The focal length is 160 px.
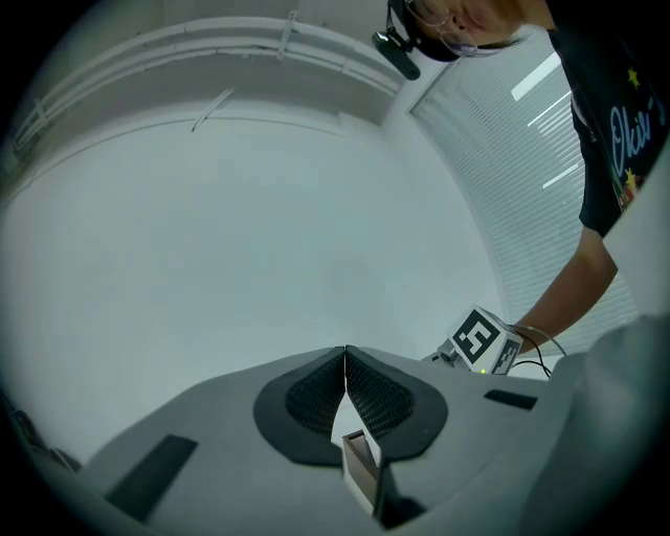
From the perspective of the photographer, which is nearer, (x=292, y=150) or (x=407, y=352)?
(x=407, y=352)

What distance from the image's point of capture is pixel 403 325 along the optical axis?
610mm

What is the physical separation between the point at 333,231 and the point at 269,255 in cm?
27.0

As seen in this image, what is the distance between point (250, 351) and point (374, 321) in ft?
1.404

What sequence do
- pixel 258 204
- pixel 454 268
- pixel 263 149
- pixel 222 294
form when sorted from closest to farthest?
pixel 222 294 → pixel 258 204 → pixel 263 149 → pixel 454 268

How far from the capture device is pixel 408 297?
66.6 centimetres

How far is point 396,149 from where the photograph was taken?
3.914 ft

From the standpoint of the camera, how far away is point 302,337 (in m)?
0.461

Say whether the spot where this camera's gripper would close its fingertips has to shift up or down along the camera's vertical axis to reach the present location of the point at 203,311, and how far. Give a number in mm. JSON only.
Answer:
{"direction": "down", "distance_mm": 74}

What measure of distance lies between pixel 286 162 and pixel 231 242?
1.631 ft

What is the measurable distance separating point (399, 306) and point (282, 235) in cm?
54.7

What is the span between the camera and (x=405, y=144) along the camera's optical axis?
3.606ft

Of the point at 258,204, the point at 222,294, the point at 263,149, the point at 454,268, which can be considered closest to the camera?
the point at 222,294

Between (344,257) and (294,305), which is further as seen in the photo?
(344,257)

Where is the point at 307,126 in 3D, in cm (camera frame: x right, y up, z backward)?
(-21.6, 100.0, -87.4)

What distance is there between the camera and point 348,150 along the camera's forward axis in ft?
2.985

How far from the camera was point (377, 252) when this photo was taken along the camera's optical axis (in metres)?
0.683

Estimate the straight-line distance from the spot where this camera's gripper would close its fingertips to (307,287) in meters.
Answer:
0.426

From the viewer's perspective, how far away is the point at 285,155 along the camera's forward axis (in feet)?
2.292

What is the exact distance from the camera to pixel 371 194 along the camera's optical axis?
0.813m

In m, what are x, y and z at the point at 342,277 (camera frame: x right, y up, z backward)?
(0.018, -0.034, -0.582)

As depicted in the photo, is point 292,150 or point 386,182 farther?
point 386,182

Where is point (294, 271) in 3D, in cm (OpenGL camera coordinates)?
(-14.7, -1.0, -52.4)

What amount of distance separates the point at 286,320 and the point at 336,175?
745 mm

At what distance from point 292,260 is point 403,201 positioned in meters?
0.790

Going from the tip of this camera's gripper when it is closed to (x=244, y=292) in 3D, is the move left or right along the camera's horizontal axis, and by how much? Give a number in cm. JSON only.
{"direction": "left", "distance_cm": 29.7}

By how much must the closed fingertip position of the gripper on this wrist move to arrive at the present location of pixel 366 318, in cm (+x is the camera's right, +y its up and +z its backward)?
(9.8, -13.1, -45.1)
